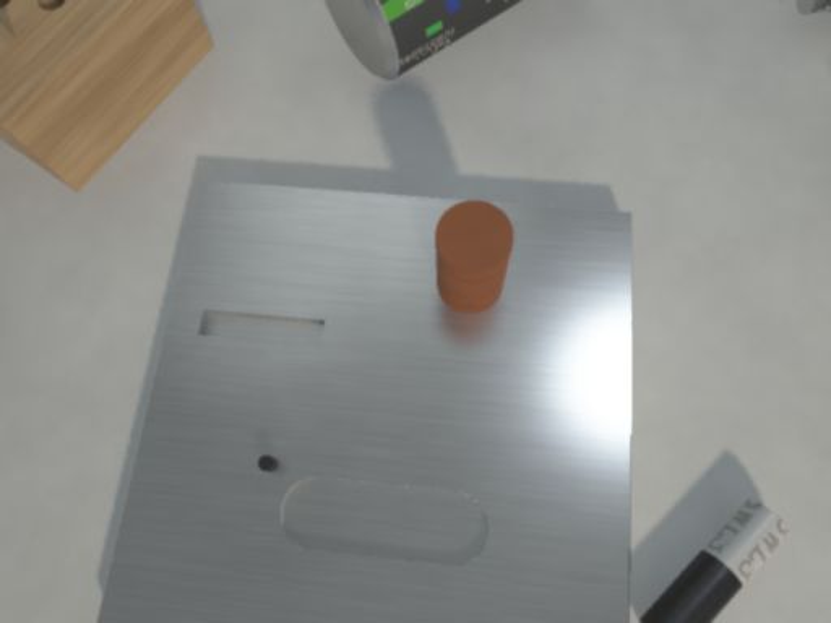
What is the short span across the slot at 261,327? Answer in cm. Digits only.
1.2
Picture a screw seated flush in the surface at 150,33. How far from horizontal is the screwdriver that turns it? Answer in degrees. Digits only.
0
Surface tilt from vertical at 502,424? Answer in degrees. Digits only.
90
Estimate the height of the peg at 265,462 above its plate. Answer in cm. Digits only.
0.8
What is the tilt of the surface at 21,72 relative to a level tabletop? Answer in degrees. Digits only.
0
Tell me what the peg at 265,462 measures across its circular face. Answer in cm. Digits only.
0.6
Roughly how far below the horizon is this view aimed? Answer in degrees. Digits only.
72
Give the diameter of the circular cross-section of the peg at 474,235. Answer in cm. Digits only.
2.9
